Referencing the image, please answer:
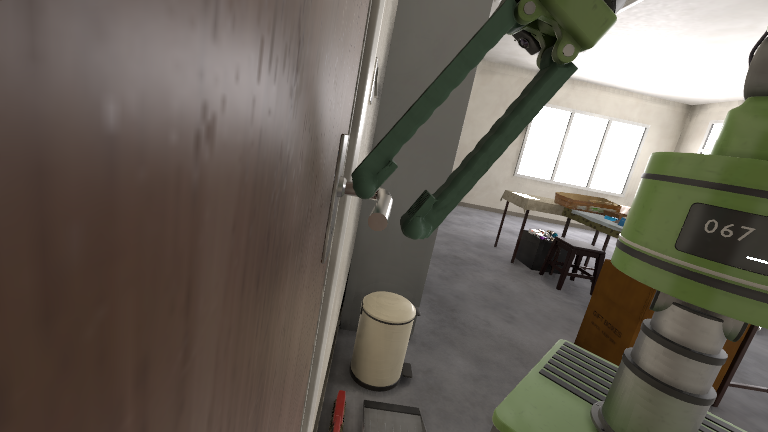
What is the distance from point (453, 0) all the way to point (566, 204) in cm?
269.9

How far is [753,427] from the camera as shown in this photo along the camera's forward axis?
171.4 cm

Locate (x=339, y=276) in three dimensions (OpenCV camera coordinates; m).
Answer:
(-0.130, 0.177, 0.952)

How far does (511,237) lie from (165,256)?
5.32m

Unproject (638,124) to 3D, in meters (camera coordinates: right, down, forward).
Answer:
(5.168, -1.858, 6.628)

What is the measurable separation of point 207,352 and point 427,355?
1.84 meters

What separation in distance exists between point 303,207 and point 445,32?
156.9cm

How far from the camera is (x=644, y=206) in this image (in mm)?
675

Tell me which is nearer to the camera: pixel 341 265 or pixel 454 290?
pixel 341 265

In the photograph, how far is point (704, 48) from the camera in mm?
4053

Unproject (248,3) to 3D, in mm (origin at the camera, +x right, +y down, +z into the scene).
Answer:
(-36, -56, 86)

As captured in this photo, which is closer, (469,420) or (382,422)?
(382,422)

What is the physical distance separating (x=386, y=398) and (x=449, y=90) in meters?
1.47

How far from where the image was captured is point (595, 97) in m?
6.54

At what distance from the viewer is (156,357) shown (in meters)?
0.07

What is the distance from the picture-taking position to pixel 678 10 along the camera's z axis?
10.950 feet

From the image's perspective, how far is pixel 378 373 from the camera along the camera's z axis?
4.693 ft

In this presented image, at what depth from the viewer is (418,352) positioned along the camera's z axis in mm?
1784

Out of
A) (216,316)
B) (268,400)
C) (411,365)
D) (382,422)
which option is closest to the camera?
(216,316)

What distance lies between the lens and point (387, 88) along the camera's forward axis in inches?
61.08

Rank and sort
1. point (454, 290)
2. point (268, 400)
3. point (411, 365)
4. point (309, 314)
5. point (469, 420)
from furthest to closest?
point (454, 290), point (411, 365), point (469, 420), point (309, 314), point (268, 400)

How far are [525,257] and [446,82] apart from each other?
12.666 feet

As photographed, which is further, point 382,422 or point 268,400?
point 382,422
